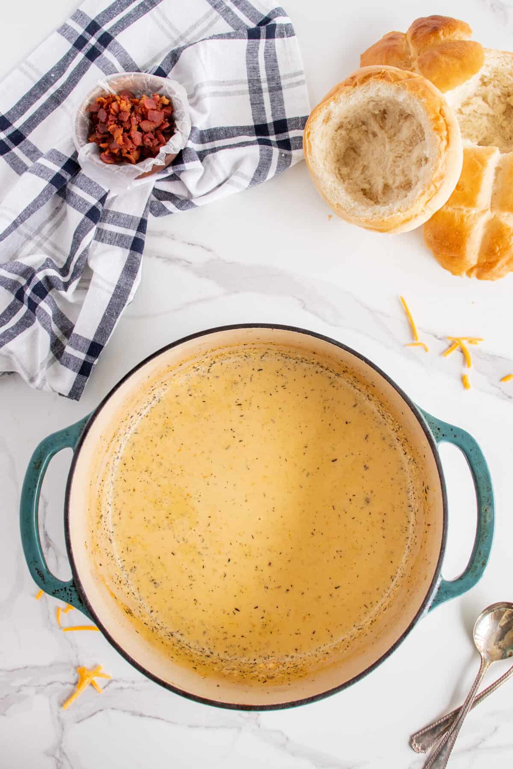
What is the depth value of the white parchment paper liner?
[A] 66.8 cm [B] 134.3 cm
A
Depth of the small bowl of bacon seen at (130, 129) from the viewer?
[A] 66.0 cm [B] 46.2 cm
A
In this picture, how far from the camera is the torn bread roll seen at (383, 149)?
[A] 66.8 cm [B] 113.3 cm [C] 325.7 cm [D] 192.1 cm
A
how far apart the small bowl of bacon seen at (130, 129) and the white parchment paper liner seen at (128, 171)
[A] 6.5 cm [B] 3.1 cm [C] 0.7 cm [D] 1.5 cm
B
